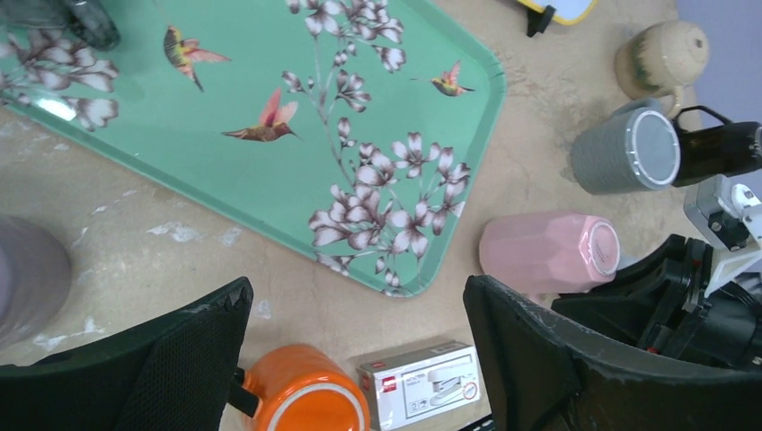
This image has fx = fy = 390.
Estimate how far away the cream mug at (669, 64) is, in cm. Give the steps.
Real size ≈ 10.1 cm
Endpoints: (627, 43), (696, 77)
Size in pixels = √((696 - 627)² + (77 - 43)²) = 77 px
Depth = focal length × real size / size in pixels = 390 × 10.1 / 77 = 51.2 cm
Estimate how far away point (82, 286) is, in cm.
28.3
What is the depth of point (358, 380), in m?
0.36
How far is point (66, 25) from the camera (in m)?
0.28
